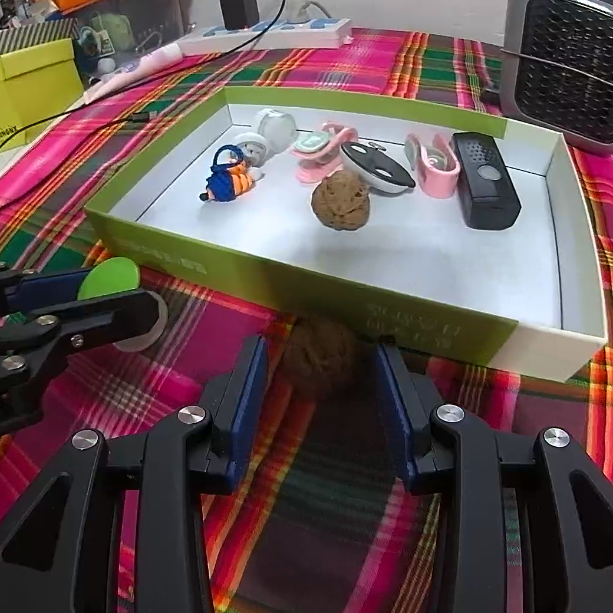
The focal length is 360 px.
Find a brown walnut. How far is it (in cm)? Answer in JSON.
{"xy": [322, 351], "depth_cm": 12.0}
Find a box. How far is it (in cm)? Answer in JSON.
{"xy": [319, 283], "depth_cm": 12.5}
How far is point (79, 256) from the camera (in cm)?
19.2
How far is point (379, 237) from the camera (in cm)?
17.8
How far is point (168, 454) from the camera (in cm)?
6.2
